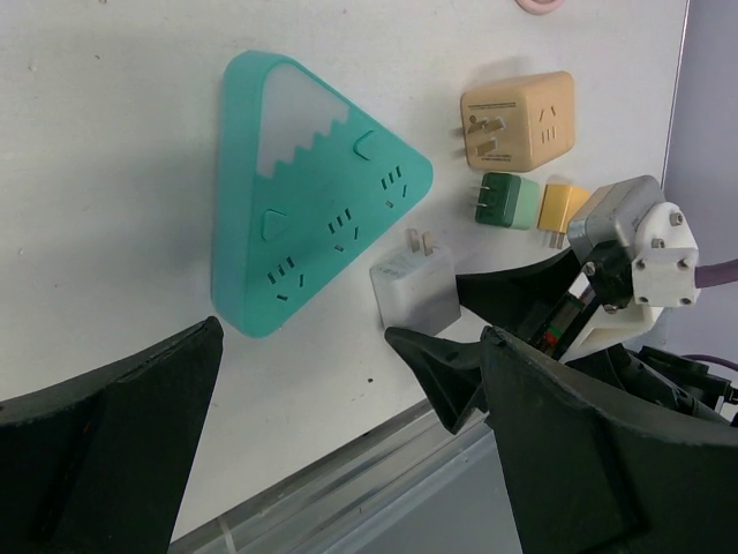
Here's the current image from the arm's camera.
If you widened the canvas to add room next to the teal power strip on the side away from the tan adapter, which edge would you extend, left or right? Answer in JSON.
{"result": "left"}
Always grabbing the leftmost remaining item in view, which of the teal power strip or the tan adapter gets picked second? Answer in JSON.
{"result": "the tan adapter"}
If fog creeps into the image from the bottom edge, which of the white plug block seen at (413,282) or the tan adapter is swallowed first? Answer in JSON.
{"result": "the white plug block"}
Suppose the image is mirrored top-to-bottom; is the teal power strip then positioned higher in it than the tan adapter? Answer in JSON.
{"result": "yes"}
